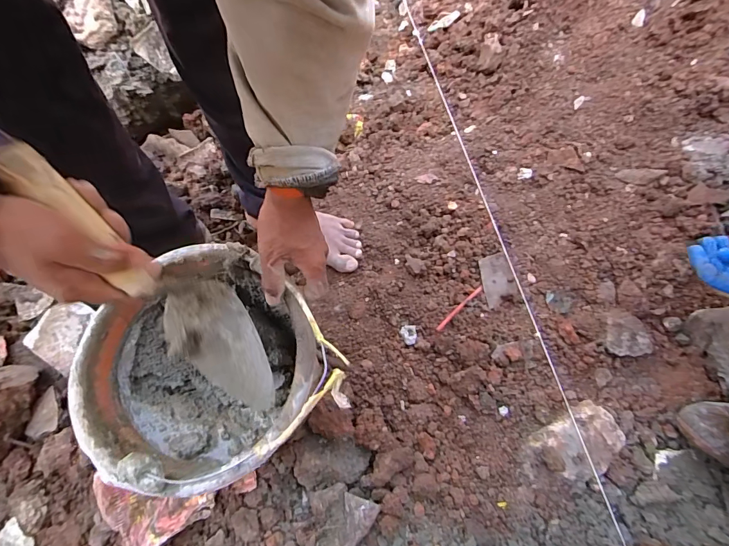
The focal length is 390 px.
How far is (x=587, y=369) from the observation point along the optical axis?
1.961 ft

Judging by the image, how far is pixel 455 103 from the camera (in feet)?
2.983

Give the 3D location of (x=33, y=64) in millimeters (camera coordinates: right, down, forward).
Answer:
(-316, -199, 372)

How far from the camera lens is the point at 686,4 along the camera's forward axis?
0.809 metres

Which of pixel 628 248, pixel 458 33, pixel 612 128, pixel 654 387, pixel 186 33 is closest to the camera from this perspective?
pixel 186 33

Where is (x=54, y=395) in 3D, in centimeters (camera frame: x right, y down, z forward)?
(-49.6, 19.6, 62.3)

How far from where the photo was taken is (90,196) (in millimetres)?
324

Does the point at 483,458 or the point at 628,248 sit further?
the point at 628,248

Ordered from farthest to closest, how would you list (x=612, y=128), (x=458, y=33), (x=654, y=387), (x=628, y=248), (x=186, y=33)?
1. (x=458, y=33)
2. (x=612, y=128)
3. (x=628, y=248)
4. (x=654, y=387)
5. (x=186, y=33)

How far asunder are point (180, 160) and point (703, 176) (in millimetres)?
988

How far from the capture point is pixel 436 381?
1.969 ft

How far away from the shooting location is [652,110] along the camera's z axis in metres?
0.775

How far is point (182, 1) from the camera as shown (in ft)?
1.301

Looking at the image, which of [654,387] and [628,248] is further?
[628,248]

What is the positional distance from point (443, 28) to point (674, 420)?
3.099 feet

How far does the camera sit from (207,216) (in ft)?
2.351

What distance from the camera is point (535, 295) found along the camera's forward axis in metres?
0.671

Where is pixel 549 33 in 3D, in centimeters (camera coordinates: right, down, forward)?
(42.3, -54.9, 89.0)

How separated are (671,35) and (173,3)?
0.943 m

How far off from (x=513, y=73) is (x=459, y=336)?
2.042 ft

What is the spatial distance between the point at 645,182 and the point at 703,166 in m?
0.102

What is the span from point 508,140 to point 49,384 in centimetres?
95.8

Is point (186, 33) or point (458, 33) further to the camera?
point (458, 33)
